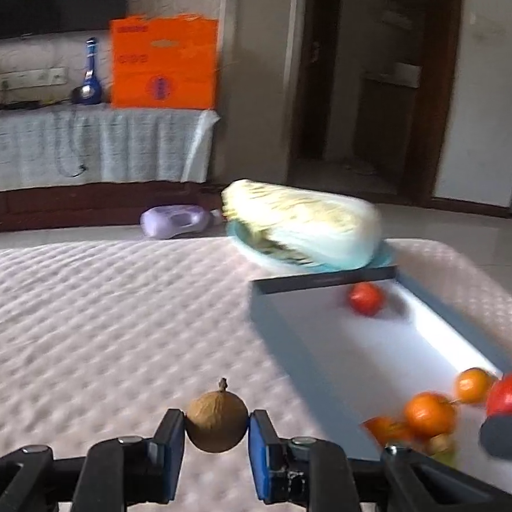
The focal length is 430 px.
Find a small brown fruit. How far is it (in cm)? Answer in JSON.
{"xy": [216, 417], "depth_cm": 14.6}
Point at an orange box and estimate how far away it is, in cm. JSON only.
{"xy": [165, 59], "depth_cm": 144.5}
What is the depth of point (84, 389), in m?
0.318
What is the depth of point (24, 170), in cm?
158.5
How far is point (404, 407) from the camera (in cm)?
31.3
